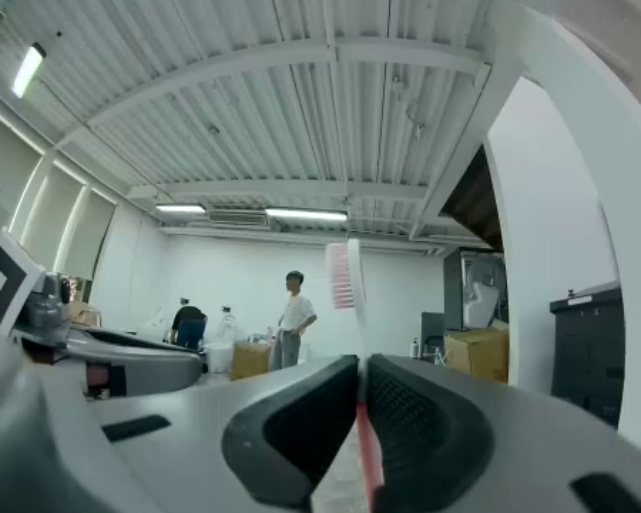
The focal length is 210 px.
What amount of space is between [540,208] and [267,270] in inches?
163.61

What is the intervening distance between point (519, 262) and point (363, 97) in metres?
1.719

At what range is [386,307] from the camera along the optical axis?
3604 millimetres

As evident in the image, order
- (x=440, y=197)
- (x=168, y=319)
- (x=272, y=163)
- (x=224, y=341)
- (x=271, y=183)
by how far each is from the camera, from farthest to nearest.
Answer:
(x=168, y=319), (x=224, y=341), (x=271, y=183), (x=272, y=163), (x=440, y=197)

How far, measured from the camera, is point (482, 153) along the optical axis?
1517 mm

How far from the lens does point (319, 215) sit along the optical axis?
2.940 meters

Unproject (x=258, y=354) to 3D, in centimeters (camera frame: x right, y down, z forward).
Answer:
(-94.0, 142.3, 304.6)

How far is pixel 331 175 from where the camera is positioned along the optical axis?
8.814 ft

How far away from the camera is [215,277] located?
14.451 ft

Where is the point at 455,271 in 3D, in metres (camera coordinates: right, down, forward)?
(1.396, 0.166, 1.966)

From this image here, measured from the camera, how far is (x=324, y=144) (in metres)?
2.174

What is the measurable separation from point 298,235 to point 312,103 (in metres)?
2.483

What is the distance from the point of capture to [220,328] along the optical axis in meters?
3.906

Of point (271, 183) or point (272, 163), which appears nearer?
point (272, 163)

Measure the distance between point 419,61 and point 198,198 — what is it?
401.9 centimetres

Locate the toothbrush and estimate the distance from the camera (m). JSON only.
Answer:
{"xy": [345, 280], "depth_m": 0.110}

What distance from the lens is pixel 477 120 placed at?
45.71 inches

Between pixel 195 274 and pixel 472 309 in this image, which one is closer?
pixel 472 309
